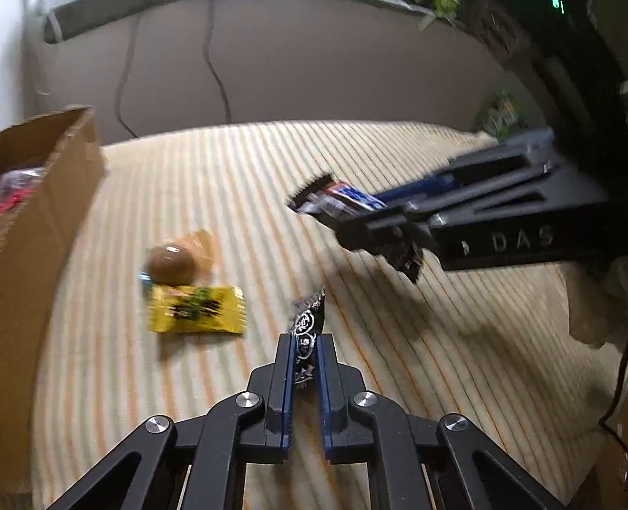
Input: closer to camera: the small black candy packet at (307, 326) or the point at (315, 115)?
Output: the small black candy packet at (307, 326)
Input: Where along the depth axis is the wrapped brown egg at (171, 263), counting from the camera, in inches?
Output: roughly 5.7 inches
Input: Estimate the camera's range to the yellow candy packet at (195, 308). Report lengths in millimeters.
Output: roughly 138 millimeters
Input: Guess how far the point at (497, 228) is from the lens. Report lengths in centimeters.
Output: roughly 7.8 centimeters
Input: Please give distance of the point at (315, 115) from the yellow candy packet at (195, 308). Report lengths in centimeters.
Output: roughly 59.8 centimeters
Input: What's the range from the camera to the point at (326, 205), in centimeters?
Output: roughly 16.1 centimeters
